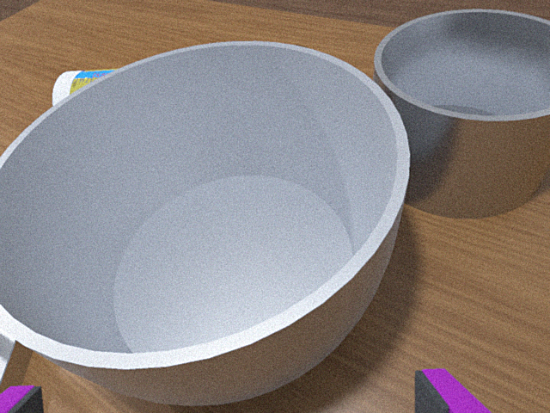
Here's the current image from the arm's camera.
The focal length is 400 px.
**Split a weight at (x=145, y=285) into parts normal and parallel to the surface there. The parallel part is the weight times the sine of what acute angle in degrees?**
0

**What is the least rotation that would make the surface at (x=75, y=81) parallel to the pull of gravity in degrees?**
79

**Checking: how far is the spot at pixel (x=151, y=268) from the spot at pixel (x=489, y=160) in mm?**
212

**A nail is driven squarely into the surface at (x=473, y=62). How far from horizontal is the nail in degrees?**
0

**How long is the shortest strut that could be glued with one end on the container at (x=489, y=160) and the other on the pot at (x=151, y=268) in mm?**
22

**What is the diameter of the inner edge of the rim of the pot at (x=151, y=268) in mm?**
186

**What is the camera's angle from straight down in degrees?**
41

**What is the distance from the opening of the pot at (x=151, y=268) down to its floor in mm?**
95

